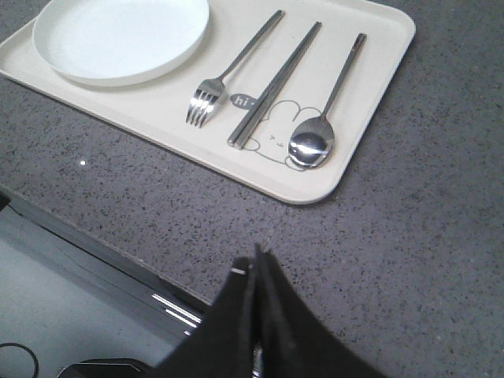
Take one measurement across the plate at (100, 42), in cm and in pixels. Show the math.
Actual size ≈ 17.1 cm
Edges: (33, 43), (198, 43)
Size in the image = 198 − 33 = 165 px
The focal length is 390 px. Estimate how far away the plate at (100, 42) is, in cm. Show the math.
Depth = focal length × actual size ÷ size in the image = 390 × 17.1 ÷ 165 = 40.4 cm
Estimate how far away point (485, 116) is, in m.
0.350
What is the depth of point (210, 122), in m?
0.355
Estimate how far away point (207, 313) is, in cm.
8.4
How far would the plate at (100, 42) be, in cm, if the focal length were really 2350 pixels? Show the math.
Depth = focal length × actual size ÷ size in the image = 2350 × 17.1 ÷ 165 = 243.5 cm
